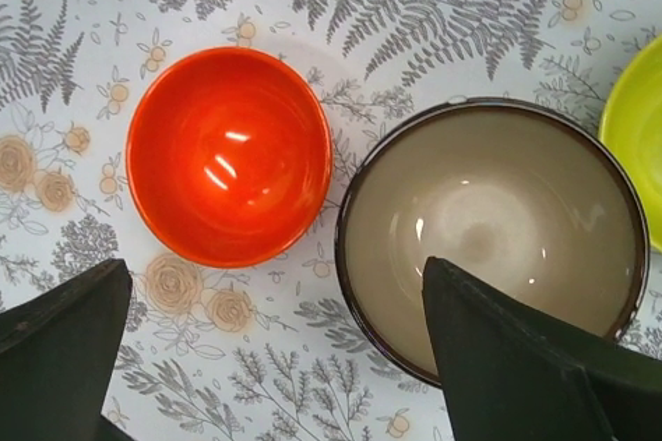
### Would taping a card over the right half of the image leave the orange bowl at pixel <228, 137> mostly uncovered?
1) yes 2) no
1

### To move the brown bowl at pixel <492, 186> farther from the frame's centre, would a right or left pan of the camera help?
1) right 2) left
2

